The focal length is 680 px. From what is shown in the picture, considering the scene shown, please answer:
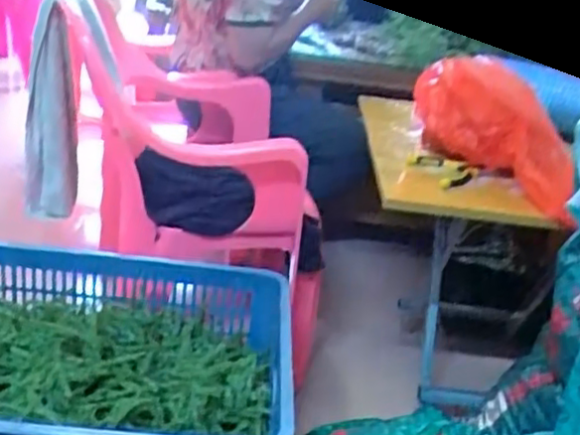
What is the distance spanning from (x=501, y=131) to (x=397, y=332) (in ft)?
2.114

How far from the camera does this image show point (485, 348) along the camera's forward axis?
1469mm

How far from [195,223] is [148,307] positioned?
23.6cm

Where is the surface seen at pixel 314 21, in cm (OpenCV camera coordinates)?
(4.5, -36.4, 127.4)

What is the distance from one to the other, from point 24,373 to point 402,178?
0.633 m

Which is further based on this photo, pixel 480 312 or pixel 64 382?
pixel 480 312

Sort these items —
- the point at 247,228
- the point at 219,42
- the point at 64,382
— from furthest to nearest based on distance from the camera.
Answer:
the point at 219,42 > the point at 247,228 > the point at 64,382

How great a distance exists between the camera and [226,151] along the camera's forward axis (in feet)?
3.379

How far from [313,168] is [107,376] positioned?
0.768 m

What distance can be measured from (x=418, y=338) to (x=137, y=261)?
66.1 centimetres

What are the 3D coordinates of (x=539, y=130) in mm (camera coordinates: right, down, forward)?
(338, -118, 939)

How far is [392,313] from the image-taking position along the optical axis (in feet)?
4.913

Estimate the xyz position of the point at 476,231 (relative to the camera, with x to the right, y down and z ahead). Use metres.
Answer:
(0.380, 0.029, 1.415)

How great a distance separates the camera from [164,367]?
1.006 m

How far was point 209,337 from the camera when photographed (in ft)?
3.700

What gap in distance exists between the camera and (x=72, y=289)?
3.606 ft

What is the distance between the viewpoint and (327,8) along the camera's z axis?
49.42 inches

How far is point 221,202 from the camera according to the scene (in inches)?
48.75

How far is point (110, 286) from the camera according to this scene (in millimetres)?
1089

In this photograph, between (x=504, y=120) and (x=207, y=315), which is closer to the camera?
(x=504, y=120)

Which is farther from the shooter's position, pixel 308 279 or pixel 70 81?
pixel 70 81

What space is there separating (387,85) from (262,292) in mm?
639

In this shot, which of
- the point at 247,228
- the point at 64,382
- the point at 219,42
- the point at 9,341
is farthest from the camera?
the point at 219,42
